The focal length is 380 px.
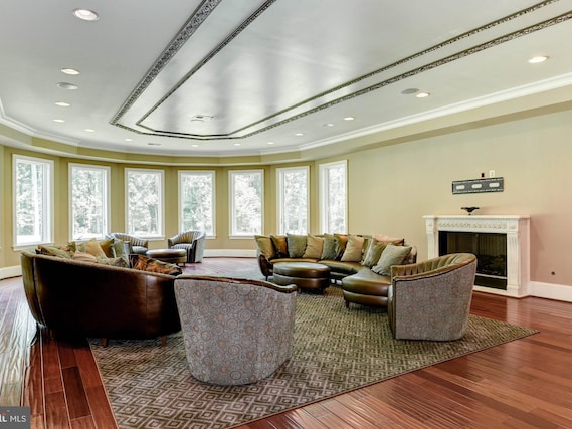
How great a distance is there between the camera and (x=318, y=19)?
10.6 feet

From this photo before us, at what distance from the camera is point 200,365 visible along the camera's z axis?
277 centimetres

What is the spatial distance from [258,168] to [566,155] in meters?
7.32

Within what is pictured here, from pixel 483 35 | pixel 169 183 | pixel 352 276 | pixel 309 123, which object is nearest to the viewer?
pixel 483 35

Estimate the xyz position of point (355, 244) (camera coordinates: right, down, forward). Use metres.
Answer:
(1.19, 0.52, 6.48)

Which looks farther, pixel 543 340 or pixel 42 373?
pixel 543 340

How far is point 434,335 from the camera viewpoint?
3.62 meters

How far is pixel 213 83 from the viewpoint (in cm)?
483

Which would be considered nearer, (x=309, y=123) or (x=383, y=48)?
(x=383, y=48)

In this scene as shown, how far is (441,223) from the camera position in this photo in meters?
6.60

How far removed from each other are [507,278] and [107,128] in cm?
743

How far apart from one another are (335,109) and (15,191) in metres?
6.67

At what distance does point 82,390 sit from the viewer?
2.66 metres

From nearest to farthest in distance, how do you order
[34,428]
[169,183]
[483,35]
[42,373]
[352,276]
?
[34,428] < [42,373] < [483,35] < [352,276] < [169,183]

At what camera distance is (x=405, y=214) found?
24.5ft

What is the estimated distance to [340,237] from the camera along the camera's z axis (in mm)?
6846

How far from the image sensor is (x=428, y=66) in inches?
173

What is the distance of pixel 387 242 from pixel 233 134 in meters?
4.13

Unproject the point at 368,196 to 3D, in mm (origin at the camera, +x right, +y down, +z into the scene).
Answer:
(1820, -400, 8307)

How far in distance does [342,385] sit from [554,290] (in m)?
4.39

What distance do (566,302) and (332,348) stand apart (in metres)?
3.88

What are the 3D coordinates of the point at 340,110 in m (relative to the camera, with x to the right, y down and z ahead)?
(0.89, -1.71, 6.16)
